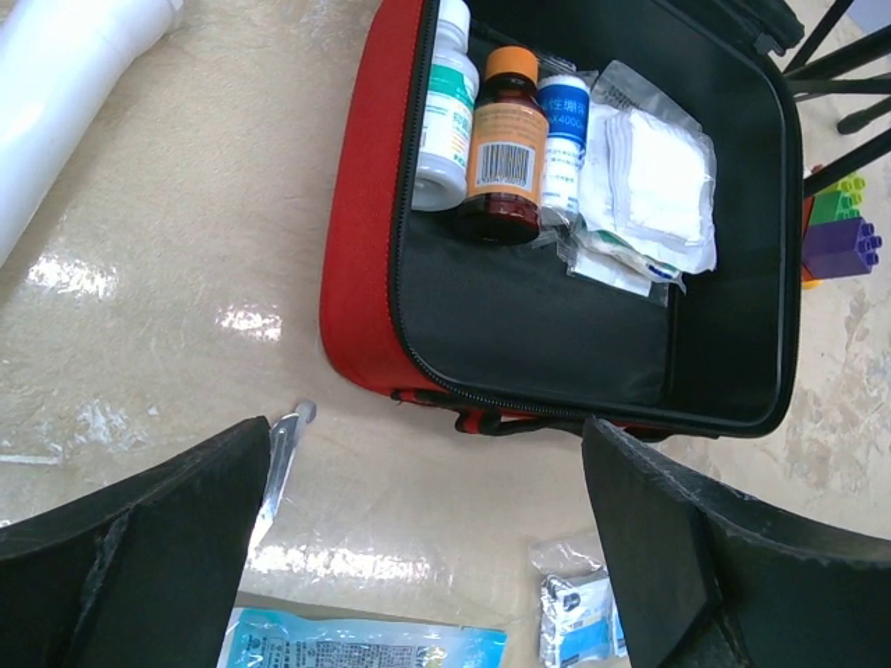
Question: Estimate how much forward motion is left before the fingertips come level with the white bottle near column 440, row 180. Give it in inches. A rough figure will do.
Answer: Roughly 5 in.

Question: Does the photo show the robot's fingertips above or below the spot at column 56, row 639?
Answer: In the photo, the robot's fingertips are above the spot at column 56, row 639.

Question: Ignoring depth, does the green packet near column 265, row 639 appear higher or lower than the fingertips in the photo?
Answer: The green packet near column 265, row 639 is lower in the photo.

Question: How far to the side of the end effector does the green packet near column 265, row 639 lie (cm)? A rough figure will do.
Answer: 7 cm to the left, more or less.

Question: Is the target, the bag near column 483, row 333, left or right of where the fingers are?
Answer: Right, that's it.

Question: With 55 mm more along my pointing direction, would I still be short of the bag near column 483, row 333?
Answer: yes

